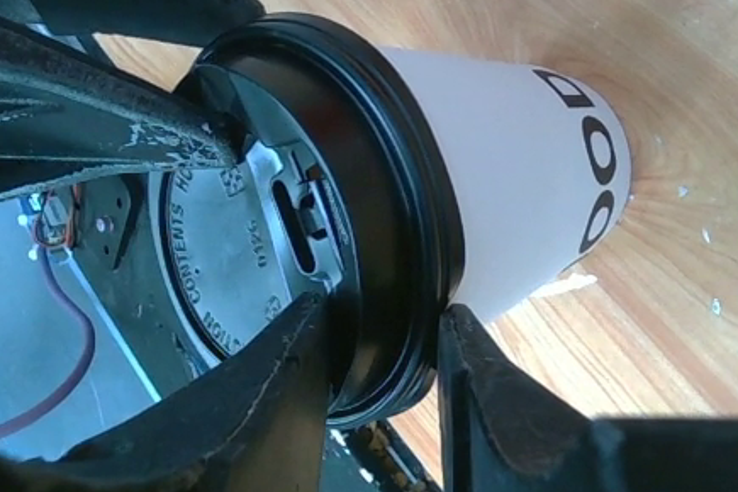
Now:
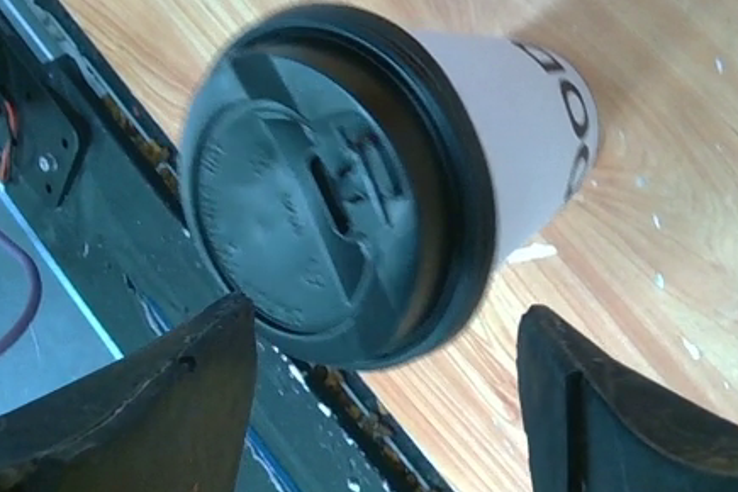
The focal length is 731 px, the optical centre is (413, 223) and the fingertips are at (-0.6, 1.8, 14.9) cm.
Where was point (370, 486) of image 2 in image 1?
out of view
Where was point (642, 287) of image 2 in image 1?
[697, 317]
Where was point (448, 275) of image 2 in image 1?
[410, 305]
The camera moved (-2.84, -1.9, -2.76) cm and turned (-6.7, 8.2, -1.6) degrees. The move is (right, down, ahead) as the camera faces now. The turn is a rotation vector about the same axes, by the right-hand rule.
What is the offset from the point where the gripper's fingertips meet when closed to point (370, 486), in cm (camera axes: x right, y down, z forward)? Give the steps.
Match in image 1: out of view, so can't triangulate
Depth ~ 36.7 cm
Right of the camera = (x - centre x) * depth / focal length = (370 - 413) * 36.7 / 731 = -2.2 cm
Down from the camera = (y - centre y) * depth / focal length = (486 - 223) * 36.7 / 731 = 13.2 cm
Offset = (right, down, depth) - fingertips = (-2.2, 13.2, 36.7) - (-0.6, 1.8, 14.9) = (-1.6, 11.4, 21.8) cm
Would the fingertips close on that exact spot? no
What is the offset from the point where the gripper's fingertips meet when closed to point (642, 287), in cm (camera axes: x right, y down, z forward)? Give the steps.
Match in image 1: (697, 317)
Lens distortion: small
With the camera's turn undone = (697, 317) rotated by (6.7, -8.2, 1.6) degrees = (579, 235)
Disparity in x = 579 - 642 = -63 px
Pixels from centre = 579 - 413 = 166 px
Depth = (focal length * move right - pixels from centre * move ahead) / disparity = (731 * (-2.84) - 166 * (-2.76)) / (-63) = (-2076.04 - (-458.16)) / (-63) = -1617.88 / (-63) = 25.7 cm
Right of the camera = (x - centre x) * depth / focal length = (642 - 413) * 25.7 / 731 = 8.1 cm
Down from the camera = (y - centre y) * depth / focal length = (287 - 223) * 25.7 / 731 = 2.3 cm
Offset = (right, down, depth) - fingertips = (8.1, 2.3, 25.7) - (-0.6, 1.8, 14.9) = (8.7, 0.5, 10.8) cm
Would the fingertips close on that exact spot? no
